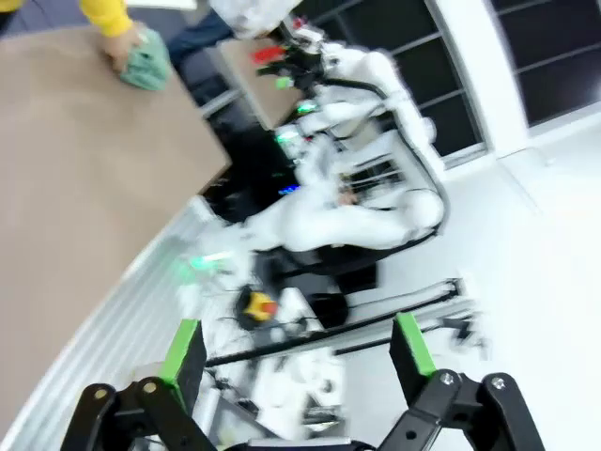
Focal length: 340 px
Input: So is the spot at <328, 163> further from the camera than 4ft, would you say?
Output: Yes.
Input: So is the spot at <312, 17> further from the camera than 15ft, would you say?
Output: No.
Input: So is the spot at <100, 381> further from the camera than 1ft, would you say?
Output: Yes.
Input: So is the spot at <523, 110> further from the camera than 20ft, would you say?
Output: No.
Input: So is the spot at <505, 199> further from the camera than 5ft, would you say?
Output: Yes.
